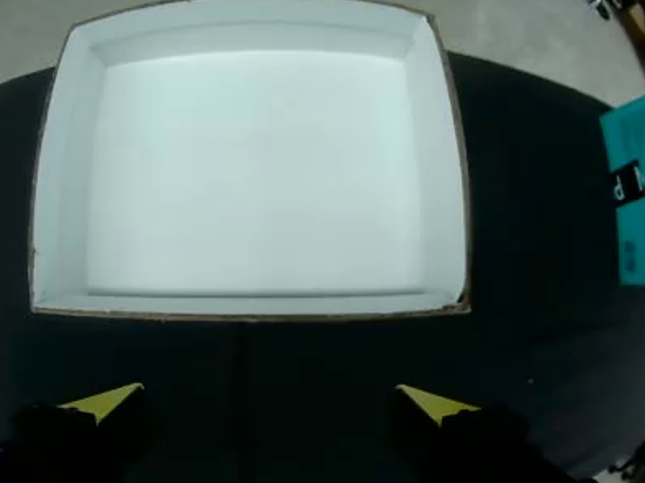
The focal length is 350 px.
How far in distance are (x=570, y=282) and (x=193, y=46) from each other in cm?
57.5

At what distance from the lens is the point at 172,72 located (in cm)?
34.2

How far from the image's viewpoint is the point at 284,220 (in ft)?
1.150

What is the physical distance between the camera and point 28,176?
1.028 ft

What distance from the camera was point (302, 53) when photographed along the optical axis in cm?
36.4

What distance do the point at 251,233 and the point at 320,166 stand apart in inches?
3.96

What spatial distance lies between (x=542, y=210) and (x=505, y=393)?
0.244m

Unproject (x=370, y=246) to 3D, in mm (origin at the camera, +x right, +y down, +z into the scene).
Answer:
(51, 5, 361)

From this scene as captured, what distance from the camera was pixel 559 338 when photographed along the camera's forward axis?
15.51 inches

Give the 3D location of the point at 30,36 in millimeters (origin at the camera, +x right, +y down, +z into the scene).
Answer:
(-485, -377, 358)

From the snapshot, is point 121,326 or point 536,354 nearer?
point 121,326

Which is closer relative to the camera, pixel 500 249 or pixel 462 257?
pixel 462 257

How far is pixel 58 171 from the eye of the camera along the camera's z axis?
25.6cm

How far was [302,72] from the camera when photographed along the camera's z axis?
36.2 cm

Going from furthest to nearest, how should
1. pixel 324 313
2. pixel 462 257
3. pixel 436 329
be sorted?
pixel 436 329
pixel 462 257
pixel 324 313

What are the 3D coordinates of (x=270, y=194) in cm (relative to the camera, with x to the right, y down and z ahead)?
(-5.2, -4.9, 35.0)

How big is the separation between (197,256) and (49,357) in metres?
0.235

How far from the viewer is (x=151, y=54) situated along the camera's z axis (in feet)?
1.083

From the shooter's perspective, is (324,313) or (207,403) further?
(207,403)

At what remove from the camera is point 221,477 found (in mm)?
324

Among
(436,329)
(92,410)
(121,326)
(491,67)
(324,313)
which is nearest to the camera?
(92,410)

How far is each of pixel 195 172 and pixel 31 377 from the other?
33.9 cm

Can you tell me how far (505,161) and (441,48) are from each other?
0.591 feet
